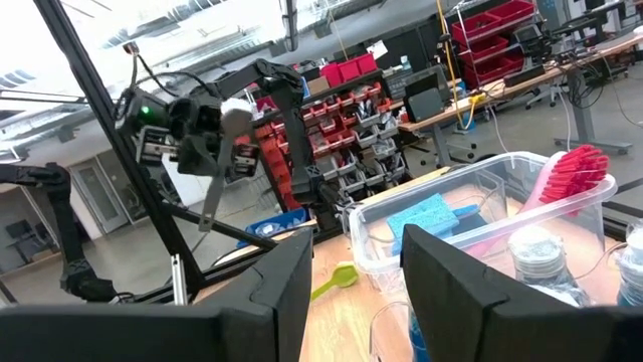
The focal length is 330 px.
(1) What distance is pixel 619,247 from the camera at in millimeters?
Solution: About 401 mm
(2) Give me the depth of pixel 492,295. Measure in millimeters.
Solution: About 61 mm
(3) Is pixel 390,124 more than 2000 mm from where the picture was taken? (yes/no)
Solution: Yes
